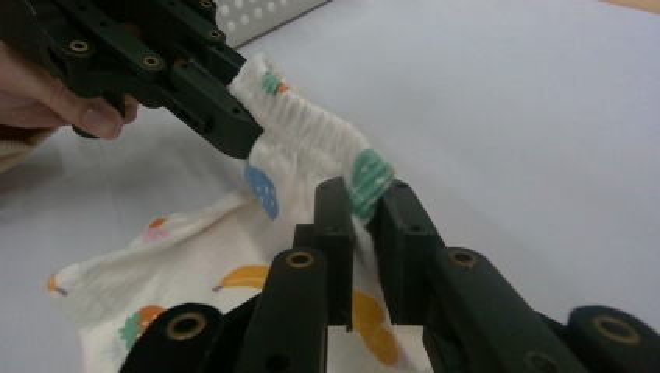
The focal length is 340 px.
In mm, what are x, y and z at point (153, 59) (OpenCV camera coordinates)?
(-67, -48, 129)

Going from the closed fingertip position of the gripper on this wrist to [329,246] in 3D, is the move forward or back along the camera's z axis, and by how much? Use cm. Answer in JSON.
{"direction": "back", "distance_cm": 3.9}

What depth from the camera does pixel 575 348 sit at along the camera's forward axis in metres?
0.054

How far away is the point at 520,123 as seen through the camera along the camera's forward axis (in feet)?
0.687

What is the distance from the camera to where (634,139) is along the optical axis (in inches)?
7.30

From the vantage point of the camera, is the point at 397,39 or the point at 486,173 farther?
the point at 397,39

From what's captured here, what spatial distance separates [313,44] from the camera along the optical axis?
0.318 meters

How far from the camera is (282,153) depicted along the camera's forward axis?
10.8 cm

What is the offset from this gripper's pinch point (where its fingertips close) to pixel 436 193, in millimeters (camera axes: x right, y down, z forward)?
(51, -2, 78)

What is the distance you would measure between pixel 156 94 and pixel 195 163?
120 mm

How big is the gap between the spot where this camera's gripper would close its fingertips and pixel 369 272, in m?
0.025

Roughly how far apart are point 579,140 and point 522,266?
0.091 m

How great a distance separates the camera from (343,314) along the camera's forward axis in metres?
0.074

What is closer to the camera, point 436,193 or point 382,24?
point 436,193

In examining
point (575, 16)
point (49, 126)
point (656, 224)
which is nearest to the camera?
point (656, 224)

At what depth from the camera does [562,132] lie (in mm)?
198

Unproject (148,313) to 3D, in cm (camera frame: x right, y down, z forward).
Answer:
(-9.6, 6.8, 17.9)

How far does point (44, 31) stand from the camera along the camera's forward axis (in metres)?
0.121

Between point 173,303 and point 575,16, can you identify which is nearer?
point 173,303

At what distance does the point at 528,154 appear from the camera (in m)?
0.194

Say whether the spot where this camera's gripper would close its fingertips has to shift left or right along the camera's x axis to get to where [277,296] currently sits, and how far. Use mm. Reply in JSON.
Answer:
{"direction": "left", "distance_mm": 17}

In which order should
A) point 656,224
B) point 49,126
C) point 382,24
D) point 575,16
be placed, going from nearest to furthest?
point 656,224, point 49,126, point 575,16, point 382,24

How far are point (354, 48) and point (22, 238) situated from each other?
0.291m

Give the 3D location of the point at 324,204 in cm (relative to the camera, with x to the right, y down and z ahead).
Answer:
(-0.1, 0.5, 8.5)

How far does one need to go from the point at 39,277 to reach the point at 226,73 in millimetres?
183

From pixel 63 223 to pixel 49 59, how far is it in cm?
15.1

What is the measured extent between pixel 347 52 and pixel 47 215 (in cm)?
26.7
